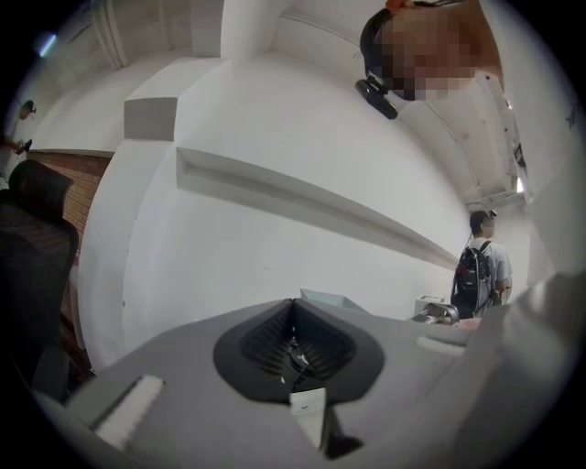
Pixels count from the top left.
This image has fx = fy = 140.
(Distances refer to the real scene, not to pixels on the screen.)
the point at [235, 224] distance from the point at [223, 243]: 10.8 centimetres
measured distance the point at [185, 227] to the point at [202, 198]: 17.4 centimetres
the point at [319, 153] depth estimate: 65.8 centimetres
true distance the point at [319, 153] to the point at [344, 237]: 51.8 centimetres
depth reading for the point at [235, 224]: 66.3 centimetres
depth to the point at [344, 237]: 84.1 centimetres
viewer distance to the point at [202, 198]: 62.8 centimetres
